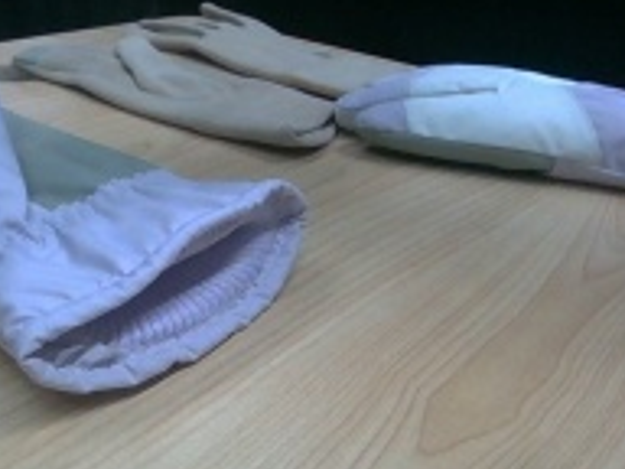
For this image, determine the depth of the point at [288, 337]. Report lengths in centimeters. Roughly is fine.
Estimated at 23 cm.
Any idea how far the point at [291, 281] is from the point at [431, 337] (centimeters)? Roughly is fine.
approx 6 cm
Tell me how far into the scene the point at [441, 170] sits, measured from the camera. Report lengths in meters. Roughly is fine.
Roughly 0.37 m.
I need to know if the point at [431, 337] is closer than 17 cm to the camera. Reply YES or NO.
NO
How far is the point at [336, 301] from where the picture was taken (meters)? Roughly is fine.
Roughly 0.25 m.
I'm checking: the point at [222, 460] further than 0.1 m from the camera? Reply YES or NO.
YES
